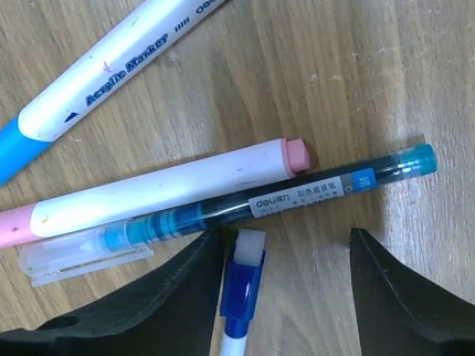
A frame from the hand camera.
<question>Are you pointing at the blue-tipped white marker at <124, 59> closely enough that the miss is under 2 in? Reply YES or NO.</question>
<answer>NO</answer>
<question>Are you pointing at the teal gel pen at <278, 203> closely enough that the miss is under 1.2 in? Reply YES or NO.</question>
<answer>YES</answer>
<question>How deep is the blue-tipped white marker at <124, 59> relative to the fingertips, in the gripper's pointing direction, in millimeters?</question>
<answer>24 mm</answer>
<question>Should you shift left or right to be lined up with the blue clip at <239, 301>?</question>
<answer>left</answer>
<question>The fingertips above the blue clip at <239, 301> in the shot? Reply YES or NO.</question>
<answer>YES</answer>
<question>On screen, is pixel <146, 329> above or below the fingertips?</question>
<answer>below</answer>
